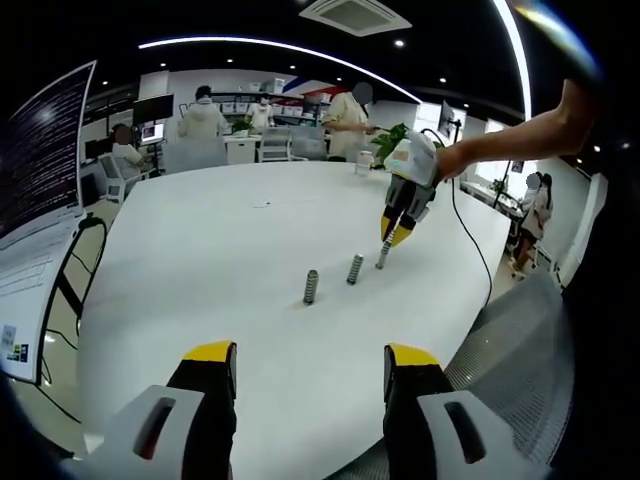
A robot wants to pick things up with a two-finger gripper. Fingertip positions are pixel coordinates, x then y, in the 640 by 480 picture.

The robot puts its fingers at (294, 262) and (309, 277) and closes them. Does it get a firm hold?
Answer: No

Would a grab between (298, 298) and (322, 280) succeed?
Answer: Yes

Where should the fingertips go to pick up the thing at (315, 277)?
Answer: [[297, 290], [323, 287]]

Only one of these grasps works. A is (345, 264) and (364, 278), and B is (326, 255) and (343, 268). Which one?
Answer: A

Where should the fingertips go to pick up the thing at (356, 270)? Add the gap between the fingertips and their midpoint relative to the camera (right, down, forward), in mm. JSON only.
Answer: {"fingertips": [[340, 268], [369, 273]], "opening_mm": 51, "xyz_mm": [67, 35, 346]}

